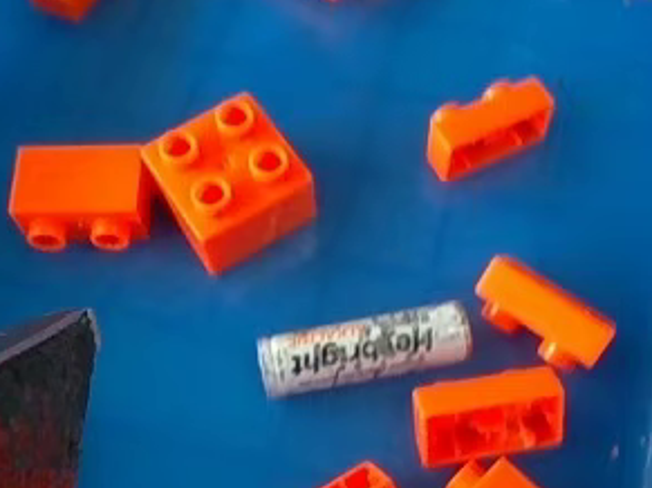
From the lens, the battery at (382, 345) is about 18.6 cm away.
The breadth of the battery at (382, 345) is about 1.3 cm.
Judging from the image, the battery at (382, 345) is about 4.5 cm long.
